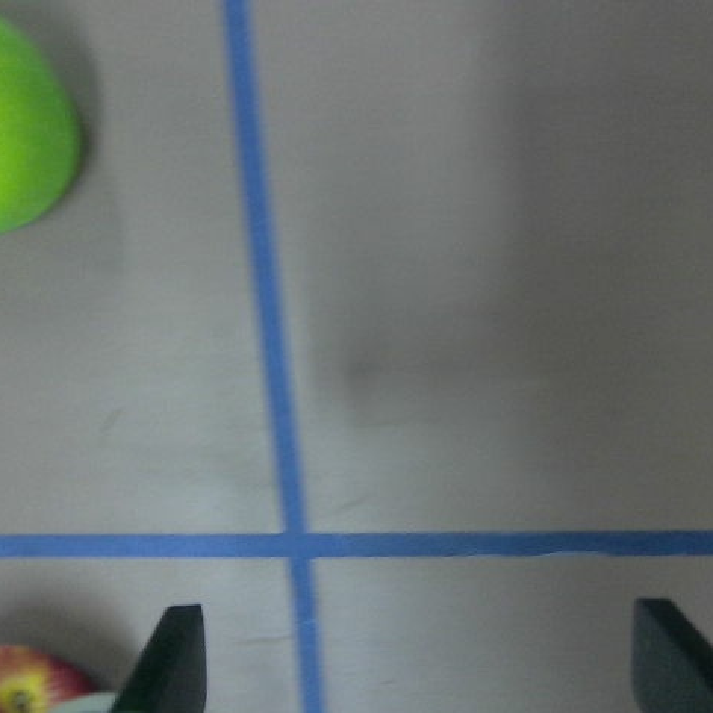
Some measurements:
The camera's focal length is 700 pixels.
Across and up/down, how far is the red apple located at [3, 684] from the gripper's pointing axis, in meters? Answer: 0.149 meters left, then 0.076 meters down
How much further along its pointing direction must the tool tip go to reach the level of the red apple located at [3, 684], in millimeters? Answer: 97 millimeters
